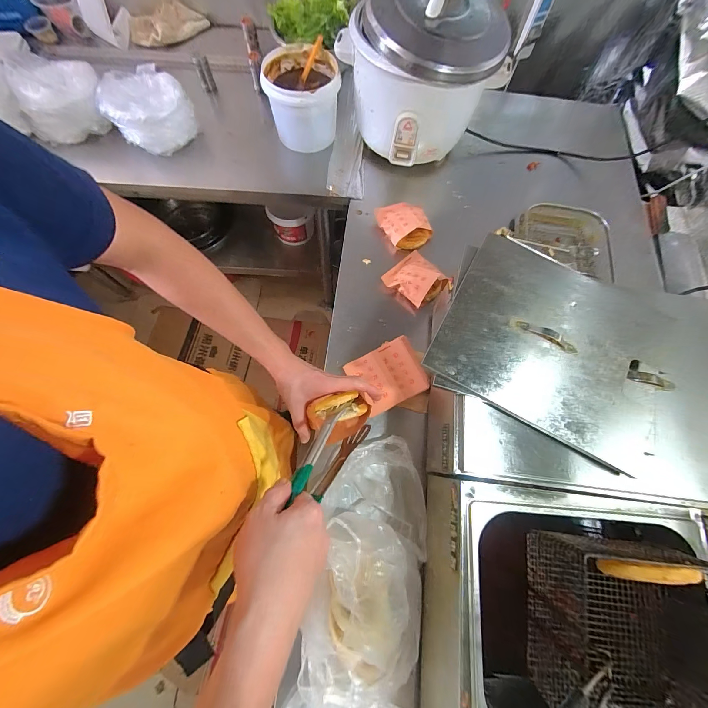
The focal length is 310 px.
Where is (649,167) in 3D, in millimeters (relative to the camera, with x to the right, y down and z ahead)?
(796, -501, 828)

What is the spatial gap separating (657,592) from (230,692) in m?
0.511

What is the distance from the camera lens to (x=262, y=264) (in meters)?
1.271

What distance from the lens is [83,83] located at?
0.713 m

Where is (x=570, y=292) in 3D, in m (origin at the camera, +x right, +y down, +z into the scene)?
(0.328, -0.093, 0.467)

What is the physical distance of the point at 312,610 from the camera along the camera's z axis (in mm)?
468

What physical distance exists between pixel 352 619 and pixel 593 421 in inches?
17.78

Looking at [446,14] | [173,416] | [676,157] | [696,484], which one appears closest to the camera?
[173,416]

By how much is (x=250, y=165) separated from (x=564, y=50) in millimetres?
943

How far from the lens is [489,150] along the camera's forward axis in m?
0.825

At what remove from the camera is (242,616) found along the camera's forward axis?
0.208 meters

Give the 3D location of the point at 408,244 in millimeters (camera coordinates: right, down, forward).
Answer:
(130, -261, 731)

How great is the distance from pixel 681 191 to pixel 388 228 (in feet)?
2.368

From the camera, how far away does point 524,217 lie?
74.0 centimetres

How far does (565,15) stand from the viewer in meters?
0.808

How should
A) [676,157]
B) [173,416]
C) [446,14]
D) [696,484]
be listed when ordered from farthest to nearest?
[676,157], [446,14], [696,484], [173,416]

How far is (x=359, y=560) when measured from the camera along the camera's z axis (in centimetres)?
44.6

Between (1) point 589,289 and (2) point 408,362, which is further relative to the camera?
(2) point 408,362

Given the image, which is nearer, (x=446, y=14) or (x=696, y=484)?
(x=696, y=484)

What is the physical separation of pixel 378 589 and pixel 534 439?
12.45 inches

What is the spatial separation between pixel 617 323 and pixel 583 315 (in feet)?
0.166

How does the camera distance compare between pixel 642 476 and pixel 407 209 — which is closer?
pixel 642 476

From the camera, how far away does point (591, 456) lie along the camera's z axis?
41.4 centimetres
